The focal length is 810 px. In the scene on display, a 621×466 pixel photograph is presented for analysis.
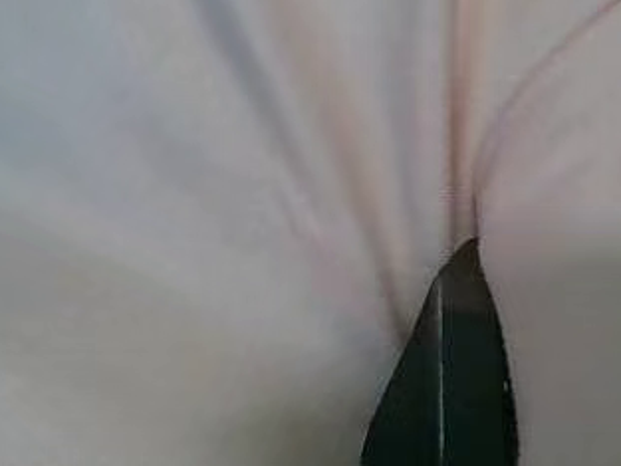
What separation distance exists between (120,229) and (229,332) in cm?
1.9

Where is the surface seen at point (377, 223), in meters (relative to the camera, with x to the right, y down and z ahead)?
(0.008, -0.001, 0.098)

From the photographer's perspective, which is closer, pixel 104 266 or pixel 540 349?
pixel 540 349

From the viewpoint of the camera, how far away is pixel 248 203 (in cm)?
10.3

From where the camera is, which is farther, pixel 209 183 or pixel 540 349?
pixel 209 183

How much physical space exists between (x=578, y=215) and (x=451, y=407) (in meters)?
0.027

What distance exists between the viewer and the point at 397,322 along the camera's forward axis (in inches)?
3.74

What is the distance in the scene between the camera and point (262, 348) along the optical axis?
97mm

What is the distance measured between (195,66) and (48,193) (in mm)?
24

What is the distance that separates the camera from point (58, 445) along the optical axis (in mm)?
94

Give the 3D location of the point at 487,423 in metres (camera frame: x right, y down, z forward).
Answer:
(0.015, 0.016, 0.069)

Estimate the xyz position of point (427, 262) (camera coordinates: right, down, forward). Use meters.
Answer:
(0.014, 0.003, 0.094)

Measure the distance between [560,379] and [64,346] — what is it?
57mm

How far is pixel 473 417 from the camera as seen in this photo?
69 millimetres

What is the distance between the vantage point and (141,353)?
0.098m

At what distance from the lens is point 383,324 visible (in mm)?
96

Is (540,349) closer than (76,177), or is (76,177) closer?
(540,349)

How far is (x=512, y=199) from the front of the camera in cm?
8.8

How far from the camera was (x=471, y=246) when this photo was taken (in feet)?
0.274
